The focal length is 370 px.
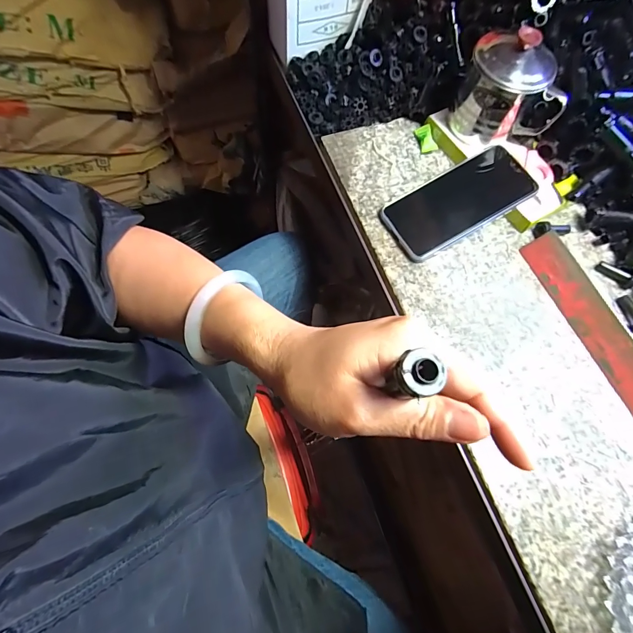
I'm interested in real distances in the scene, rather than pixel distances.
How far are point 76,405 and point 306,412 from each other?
0.416 feet

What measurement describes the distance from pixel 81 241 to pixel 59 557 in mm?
188

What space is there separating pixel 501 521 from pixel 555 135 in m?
0.400

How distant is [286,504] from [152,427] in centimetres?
38.6

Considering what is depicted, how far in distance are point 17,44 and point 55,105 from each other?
0.601ft

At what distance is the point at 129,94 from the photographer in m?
0.960

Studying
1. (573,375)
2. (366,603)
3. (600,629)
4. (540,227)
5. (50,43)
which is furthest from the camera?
(50,43)

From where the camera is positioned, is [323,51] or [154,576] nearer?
[154,576]

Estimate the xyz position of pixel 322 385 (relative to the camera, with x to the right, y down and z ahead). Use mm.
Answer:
(3, 32, 168)

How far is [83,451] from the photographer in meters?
0.199

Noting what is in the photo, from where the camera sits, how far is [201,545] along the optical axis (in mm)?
287

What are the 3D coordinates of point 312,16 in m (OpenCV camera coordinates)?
(-0.005, -0.370, 0.455)

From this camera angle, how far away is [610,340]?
348mm

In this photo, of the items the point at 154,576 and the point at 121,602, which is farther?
the point at 154,576

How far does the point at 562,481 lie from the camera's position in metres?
0.315

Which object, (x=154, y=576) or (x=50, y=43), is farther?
(x=50, y=43)

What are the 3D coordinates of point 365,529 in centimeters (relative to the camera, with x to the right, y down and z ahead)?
(13.0, 57.0, 98.7)

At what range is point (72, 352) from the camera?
9.39 inches

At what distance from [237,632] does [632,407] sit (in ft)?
1.296

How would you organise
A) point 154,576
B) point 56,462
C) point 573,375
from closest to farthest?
point 56,462, point 154,576, point 573,375

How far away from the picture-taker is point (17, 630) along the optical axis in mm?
152

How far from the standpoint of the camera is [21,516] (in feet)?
0.551

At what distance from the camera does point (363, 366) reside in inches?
6.47
